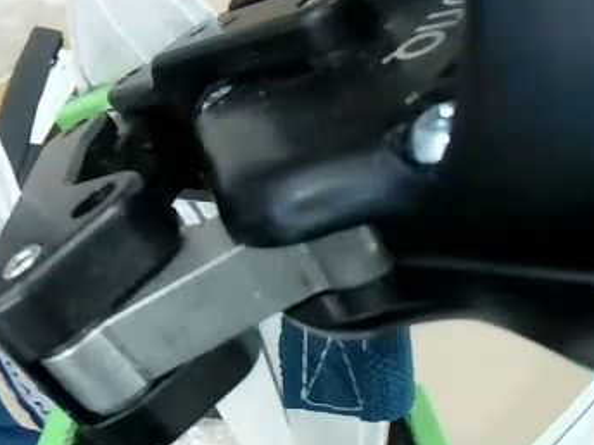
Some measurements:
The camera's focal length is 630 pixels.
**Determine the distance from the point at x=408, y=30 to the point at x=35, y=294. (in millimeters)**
47

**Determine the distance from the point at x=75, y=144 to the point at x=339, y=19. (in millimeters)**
46

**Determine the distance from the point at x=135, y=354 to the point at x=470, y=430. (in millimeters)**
437

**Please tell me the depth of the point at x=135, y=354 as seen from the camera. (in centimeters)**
6.0

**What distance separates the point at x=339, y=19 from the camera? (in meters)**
0.068

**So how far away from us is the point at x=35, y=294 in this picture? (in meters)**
0.056

